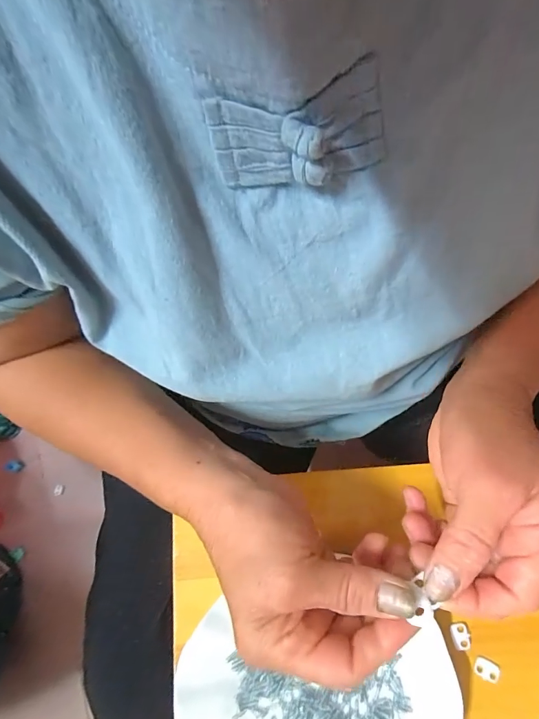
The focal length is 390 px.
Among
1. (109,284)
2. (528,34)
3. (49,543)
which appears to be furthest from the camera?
(49,543)

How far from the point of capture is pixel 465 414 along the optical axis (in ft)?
0.623

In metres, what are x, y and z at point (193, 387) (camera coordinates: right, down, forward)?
(-0.043, 0.020, 0.244)

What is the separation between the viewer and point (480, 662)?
236 mm

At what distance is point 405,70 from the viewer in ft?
0.563

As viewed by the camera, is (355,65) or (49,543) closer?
(355,65)

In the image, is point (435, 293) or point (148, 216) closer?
point (148, 216)

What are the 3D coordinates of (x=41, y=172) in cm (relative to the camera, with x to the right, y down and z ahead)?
(-8.9, -7.2, 18.8)

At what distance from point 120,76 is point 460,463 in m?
0.212

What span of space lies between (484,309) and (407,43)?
0.131m

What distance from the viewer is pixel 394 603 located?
0.541 ft

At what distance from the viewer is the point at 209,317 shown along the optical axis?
221mm

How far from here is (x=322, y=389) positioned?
247mm

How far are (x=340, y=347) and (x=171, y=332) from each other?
0.097 m

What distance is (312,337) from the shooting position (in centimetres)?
24.0

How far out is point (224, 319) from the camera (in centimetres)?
22.8

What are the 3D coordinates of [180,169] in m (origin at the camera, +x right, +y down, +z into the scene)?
(-0.036, -0.079, 0.194)

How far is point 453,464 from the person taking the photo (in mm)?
186

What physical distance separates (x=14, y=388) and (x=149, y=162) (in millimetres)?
201

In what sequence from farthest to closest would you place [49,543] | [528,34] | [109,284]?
[49,543], [109,284], [528,34]

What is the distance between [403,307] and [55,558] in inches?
36.24

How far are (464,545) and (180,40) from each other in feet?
0.738

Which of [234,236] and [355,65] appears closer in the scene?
[355,65]
